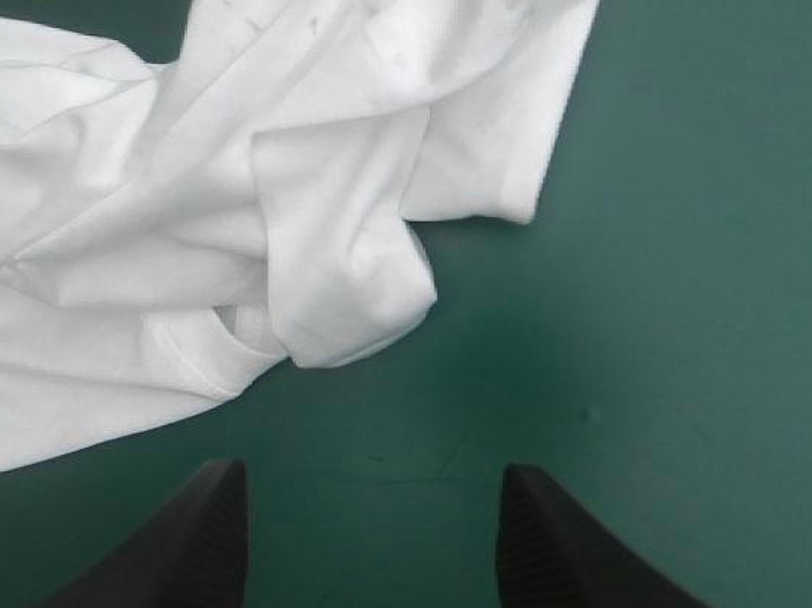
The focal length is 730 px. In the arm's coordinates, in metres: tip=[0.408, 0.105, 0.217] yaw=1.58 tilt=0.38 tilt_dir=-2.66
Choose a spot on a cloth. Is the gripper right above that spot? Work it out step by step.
Cloth: at (125, 234)
Where the gripper would land: (434, 406)
Offset right in the picture ~ -0.095 m
Offset up in the picture ~ 0.055 m
Picture right, in the arm's axes = (cos(yaw), sin(yaw)) = (cos(1.58), sin(1.58)) = (-0.009, 1.000)
Picture up, in the arm's axes = (-sin(yaw), cos(yaw)) = (-1.000, -0.009)
Move = offset right * picture right + offset up * picture up = -0.095 * (-0.009, 1.000) + 0.055 * (-1.000, -0.009) = (-0.054, -0.095) m
Target = tip + move = (0.408, 0.105) + (-0.054, -0.095) = (0.354, 0.010) m
Distance to move = sqrt((-0.054)**2 + (-0.095)**2) = 0.109 m
Lined up (within 0.02 m)? 0.109 >= 0.02, so no
